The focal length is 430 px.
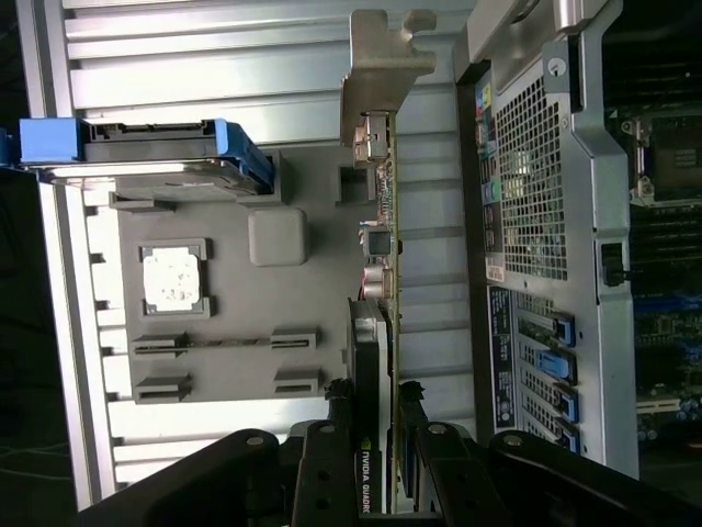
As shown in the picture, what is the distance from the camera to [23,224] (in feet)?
3.871

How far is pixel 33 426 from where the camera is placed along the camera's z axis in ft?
4.032

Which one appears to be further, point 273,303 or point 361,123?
point 273,303

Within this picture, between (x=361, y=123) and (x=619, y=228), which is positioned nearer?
(x=361, y=123)

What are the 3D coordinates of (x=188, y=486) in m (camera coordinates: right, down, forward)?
(-0.031, 0.042, 0.083)

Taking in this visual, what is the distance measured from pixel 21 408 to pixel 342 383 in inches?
57.96

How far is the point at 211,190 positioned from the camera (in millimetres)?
284

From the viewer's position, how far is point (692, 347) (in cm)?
35.3

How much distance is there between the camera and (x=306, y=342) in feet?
1.115

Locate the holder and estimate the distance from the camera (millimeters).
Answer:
[237,298], 359 millimeters

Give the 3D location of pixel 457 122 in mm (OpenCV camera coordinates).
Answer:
(86, -117, 343)

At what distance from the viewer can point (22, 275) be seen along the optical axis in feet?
3.903

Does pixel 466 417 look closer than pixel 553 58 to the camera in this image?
No

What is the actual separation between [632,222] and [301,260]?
284 millimetres

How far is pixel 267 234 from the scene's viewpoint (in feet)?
0.713

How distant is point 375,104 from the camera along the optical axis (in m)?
0.142

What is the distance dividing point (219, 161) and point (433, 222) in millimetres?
203

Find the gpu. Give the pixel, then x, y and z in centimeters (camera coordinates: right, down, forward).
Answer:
(378,254), at (1.0, -0.5, 15.3)

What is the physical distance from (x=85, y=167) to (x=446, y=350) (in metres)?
0.292
